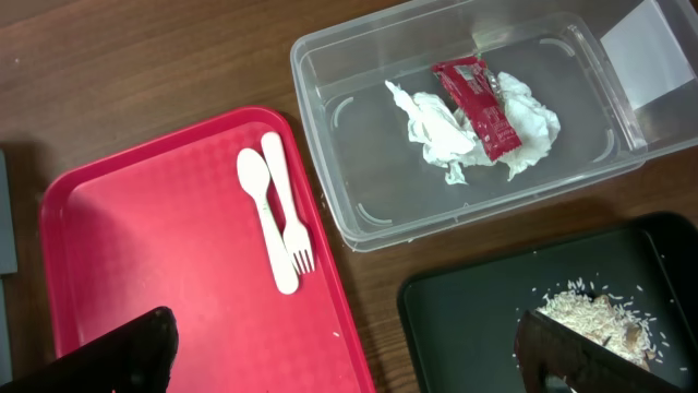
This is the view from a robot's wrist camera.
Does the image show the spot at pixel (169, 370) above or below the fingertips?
The spot at pixel (169, 370) appears below the fingertips in the image.

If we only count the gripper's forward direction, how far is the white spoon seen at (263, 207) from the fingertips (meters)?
About 0.26 m, forward only.

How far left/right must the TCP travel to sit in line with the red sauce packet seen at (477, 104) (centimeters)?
Just about 12 cm to the right.

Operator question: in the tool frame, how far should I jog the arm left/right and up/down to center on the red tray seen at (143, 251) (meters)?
Go 0.22 m to the left and 0.15 m down.

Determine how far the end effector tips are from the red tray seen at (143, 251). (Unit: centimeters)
About 37 cm straight-line.

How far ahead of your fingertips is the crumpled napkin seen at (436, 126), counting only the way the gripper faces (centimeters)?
Around 27 cm to go.

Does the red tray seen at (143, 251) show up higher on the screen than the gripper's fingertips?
Yes.

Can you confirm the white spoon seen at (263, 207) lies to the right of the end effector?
No.

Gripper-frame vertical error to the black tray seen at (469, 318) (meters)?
You'd move 0.18 m down.

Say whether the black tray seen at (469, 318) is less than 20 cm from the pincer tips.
No.

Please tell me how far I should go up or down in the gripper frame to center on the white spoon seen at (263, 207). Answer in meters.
It's 0.09 m down.

